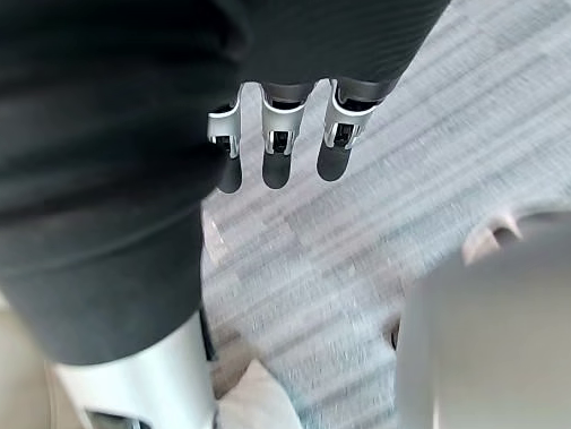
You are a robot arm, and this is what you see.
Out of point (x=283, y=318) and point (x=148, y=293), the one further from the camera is point (x=283, y=318).
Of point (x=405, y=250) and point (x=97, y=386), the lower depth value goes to point (x=97, y=386).
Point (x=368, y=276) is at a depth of 22.4 inches.
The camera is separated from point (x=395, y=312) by 21.6 inches.
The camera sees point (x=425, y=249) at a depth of 21.9 inches.
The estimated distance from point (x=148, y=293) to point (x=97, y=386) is 0.8 inches.
